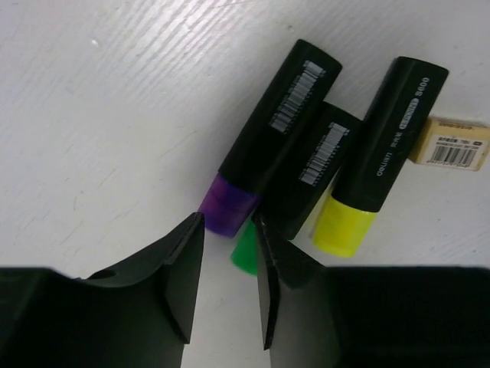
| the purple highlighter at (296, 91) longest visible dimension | 10.3cm |
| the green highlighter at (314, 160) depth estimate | 14.8cm |
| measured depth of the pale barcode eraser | 14.1cm |
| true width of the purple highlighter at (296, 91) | 2.4cm |
